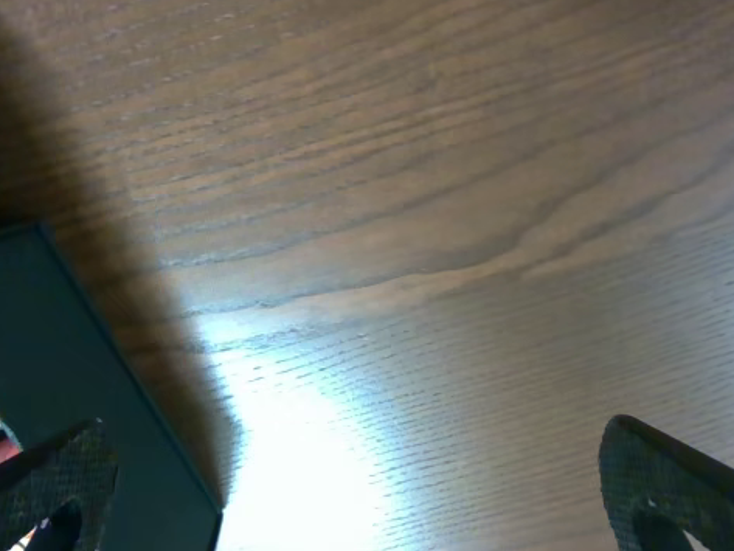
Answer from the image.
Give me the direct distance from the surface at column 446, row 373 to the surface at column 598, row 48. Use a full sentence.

The Euclidean distance from the surface at column 446, row 373 to the surface at column 598, row 48 measures 0.167 m.

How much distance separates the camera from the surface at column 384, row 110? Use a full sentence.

In camera coordinates, the surface at column 384, row 110 has a depth of 0.224 m.

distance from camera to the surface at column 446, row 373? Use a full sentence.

The surface at column 446, row 373 appears at a camera distance of 0.262 m.

